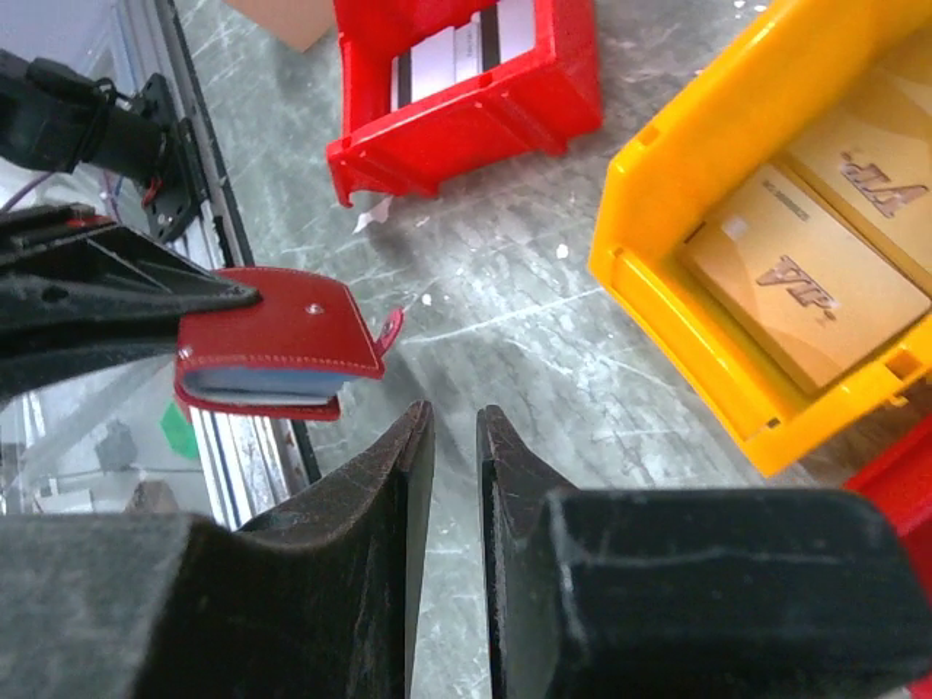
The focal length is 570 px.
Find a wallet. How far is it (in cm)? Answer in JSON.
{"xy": [277, 357], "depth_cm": 23.2}
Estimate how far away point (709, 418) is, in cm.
25.9
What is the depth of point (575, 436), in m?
0.29
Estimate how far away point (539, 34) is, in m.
0.24
